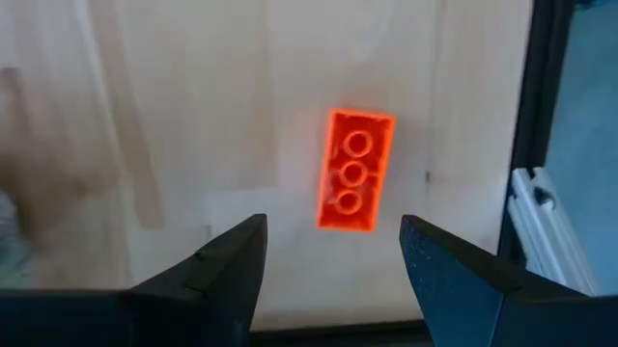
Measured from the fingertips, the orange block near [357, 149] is 7.5 centimetres away.
